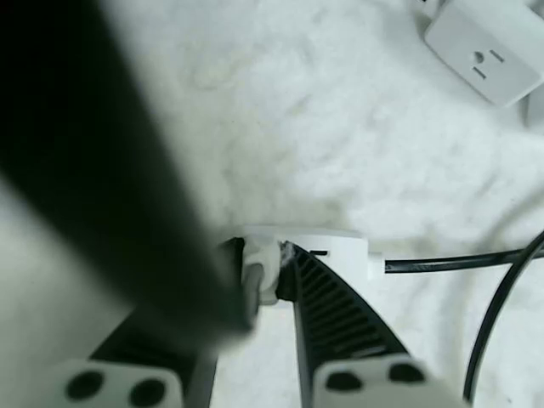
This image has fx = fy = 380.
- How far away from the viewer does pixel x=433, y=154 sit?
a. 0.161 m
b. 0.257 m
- a
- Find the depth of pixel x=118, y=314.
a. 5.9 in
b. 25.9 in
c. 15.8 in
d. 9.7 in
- a
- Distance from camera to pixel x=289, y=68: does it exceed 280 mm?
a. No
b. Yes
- a
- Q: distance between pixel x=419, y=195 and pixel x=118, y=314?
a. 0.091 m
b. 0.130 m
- b
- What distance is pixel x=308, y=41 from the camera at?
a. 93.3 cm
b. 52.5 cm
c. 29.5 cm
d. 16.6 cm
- d
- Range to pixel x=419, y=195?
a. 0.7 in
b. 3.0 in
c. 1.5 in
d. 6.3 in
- d
